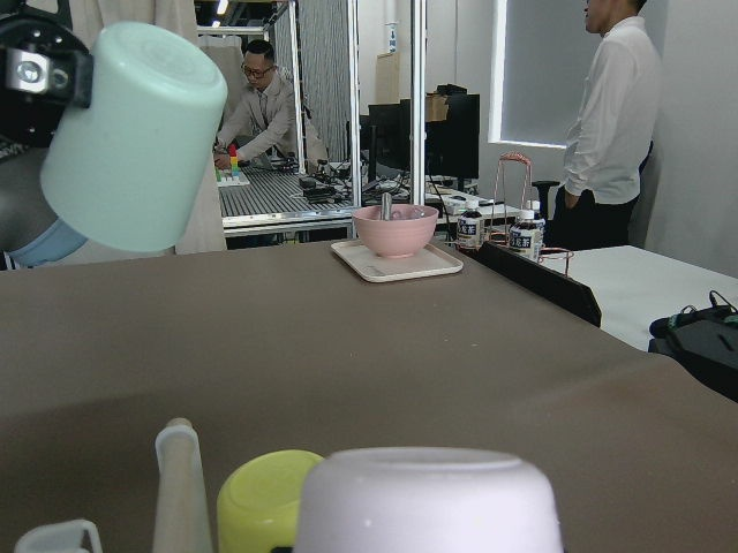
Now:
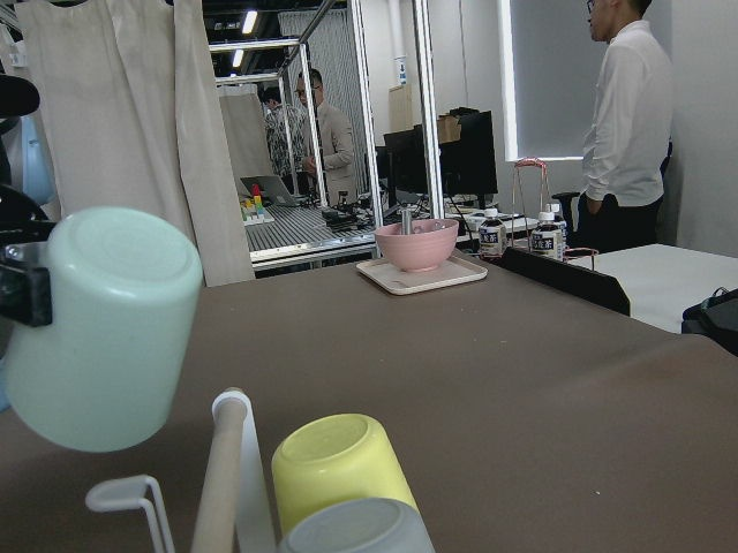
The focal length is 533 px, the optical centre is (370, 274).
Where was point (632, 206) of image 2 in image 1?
[608, 204]
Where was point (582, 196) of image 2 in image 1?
[561, 189]
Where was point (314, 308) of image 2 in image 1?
[285, 289]
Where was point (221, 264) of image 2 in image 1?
[193, 230]
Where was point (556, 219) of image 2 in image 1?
[535, 217]
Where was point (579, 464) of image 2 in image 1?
hidden
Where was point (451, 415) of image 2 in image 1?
[418, 423]
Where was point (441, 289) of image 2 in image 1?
[415, 280]
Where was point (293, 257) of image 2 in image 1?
[267, 226]
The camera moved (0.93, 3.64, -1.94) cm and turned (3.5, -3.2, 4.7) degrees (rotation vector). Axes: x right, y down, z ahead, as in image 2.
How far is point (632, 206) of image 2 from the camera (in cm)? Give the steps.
Match in image 1: (608, 204)
Lens distortion: small
Without the rotation = (608, 204) rotated by (-3.5, 3.2, -4.7) degrees = (637, 215)
Disparity in y = 215 - 206 = 9 px, too small to triangulate
Depth by eye ≈ 209.1 cm
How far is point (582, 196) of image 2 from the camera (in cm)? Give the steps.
Match in image 1: (561, 189)
Lens distortion: small
Without the rotation = (561, 189) rotated by (-3.5, 3.2, -4.7) degrees = (587, 204)
Disparity in y = 204 - 196 = 8 px, too small to triangulate
Depth by eye ≈ 213.1 cm
